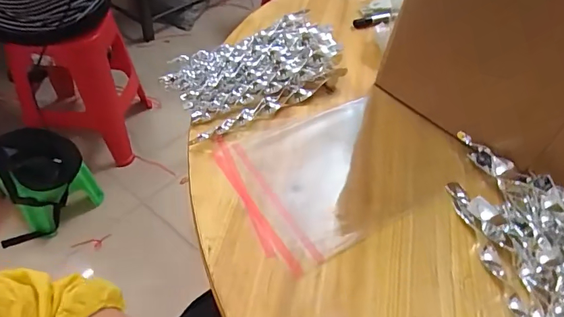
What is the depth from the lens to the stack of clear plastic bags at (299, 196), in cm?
58.7
